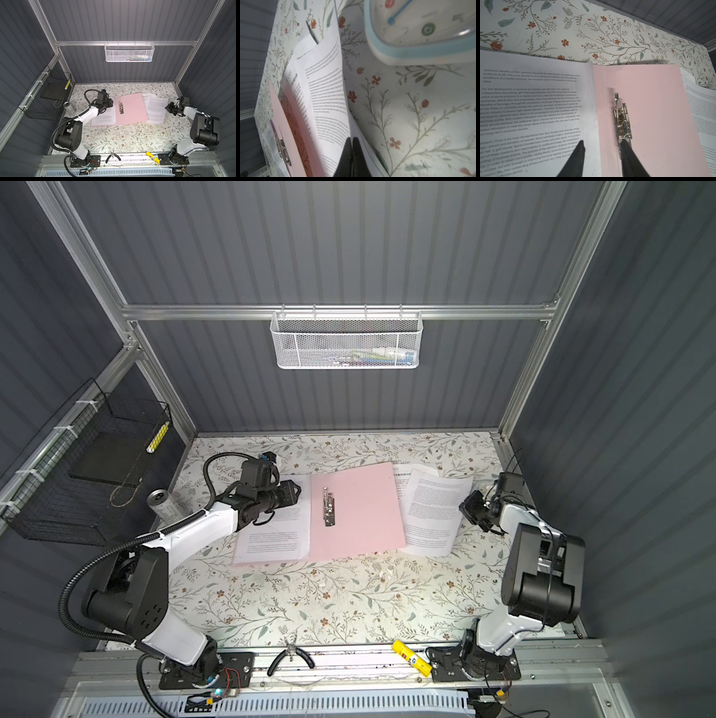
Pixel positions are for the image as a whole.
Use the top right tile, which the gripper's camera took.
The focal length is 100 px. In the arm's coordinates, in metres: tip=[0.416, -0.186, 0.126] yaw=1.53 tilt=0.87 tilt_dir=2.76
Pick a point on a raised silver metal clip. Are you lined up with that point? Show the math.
Raised silver metal clip: at (623, 121)
Going straight down, the gripper lands at: (580, 136)
Offset right in the image ≈ 0.089 m
Offset up in the image ≈ 0.026 m
Image right, in the arm's axes = (cos(yaw), sin(yaw)) = (cos(1.53), sin(1.53)) = (0.041, 0.999)
Image up, in the arm's axes = (-sin(yaw), cos(yaw)) = (-0.999, 0.041)
Move = offset right · image right + offset up · image up = 0.089 · (0.041, 0.999) + 0.026 · (-0.999, 0.041) = (-0.022, 0.090) m
Target = tip + move = (0.416, -0.186) + (-0.022, 0.090) = (0.394, -0.096) m
Length of the move = √((-0.022)² + 0.090²) = 0.093 m
Lined up (within 0.02 m)? 0.093 ≥ 0.02, so no
